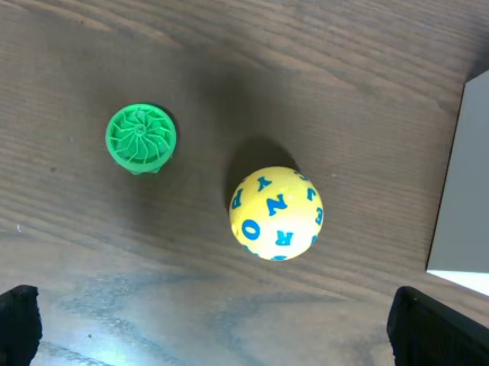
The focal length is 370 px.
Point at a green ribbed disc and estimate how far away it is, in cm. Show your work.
Pixel: (141, 137)
Edge pixels: (105, 138), (176, 138)
Apparent span = 176 - 105 = 71 px
Real span ≈ 5.2 cm
Distance from the camera = focal length * real span / apparent span = 370 * 5.2 / 71 = 27.1 cm
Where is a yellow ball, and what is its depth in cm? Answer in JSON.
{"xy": [276, 212], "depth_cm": 23.4}
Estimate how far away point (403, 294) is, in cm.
9.3
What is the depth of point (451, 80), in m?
0.348
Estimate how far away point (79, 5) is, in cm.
31.5
